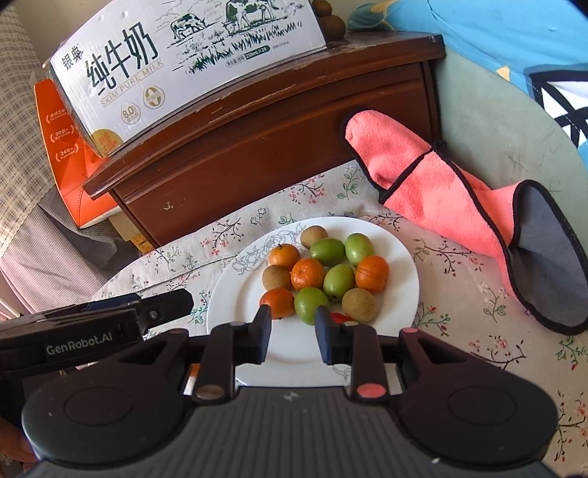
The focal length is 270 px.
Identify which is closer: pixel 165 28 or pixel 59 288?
pixel 165 28

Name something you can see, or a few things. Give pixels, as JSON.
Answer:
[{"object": "small red fruit", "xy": [340, 317]}]

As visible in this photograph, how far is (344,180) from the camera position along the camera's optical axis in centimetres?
31.8

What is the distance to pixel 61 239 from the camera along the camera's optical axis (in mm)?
411

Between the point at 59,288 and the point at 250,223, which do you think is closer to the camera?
the point at 250,223

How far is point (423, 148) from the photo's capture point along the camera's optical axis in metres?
0.264

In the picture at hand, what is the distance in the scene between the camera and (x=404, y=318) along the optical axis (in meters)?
0.196

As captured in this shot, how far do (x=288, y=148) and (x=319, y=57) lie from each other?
11.6 centimetres

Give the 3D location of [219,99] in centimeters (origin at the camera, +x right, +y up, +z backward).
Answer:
(-7.3, 15.3, -24.6)

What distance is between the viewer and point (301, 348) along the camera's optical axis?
219mm

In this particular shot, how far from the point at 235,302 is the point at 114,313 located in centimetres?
16.4

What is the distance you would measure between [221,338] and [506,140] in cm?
29.1

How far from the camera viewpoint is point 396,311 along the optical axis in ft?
0.673

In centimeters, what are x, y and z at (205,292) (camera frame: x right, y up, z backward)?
(-10.1, -5.3, -31.5)

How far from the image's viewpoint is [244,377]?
0.660 feet

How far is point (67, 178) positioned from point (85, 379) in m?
0.539

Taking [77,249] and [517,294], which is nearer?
[517,294]

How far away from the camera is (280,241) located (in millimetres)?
318
